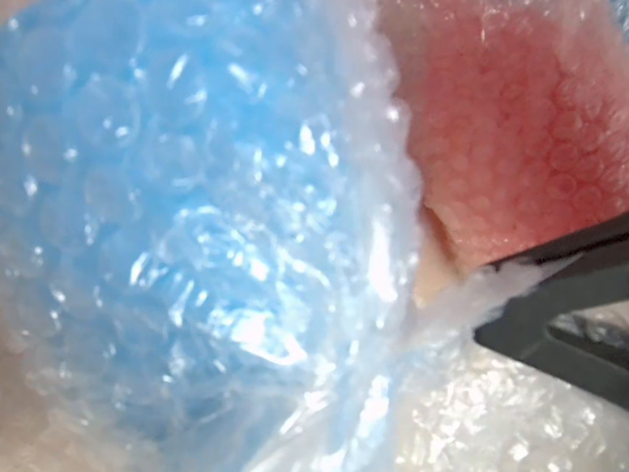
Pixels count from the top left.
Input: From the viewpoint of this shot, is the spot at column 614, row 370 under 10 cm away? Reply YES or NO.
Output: NO
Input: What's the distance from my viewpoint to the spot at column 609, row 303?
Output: It's roughly 14.9 cm from the lens.
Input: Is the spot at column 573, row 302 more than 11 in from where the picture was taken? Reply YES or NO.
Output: NO
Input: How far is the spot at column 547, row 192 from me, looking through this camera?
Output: 25.8 cm or so.
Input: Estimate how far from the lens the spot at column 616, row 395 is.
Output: Close to 15.7 cm.
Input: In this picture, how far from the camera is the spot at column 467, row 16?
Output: It's about 24.3 cm away.
